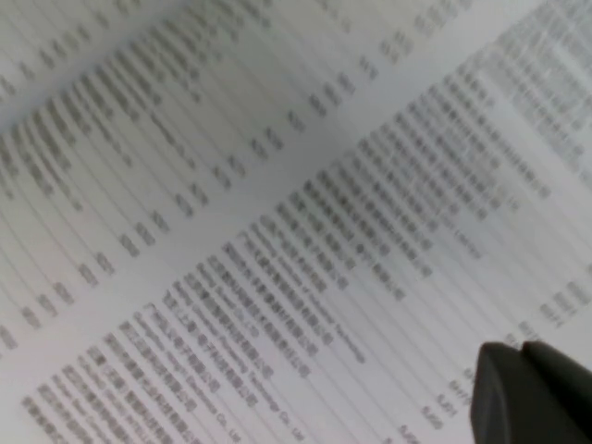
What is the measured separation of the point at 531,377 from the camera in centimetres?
9.8

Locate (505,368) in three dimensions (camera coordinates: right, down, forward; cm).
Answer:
(3.8, 2.4, 10.2)

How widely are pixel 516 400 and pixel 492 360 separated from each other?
0.016 meters

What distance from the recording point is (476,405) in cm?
11.8

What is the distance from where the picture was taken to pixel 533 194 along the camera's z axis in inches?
7.06

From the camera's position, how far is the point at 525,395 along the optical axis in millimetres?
93

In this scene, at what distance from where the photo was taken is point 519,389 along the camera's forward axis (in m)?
0.095

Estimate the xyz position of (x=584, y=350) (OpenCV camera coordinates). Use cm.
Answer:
(8.6, 3.5, 16.9)

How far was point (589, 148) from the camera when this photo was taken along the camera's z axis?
0.594 feet

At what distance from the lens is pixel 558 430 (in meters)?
0.083

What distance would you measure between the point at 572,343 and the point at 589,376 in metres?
0.076

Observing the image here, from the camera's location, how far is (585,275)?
0.174m

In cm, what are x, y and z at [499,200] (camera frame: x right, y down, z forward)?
(6.5, -1.1, 17.9)

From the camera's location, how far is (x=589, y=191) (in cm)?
17.9
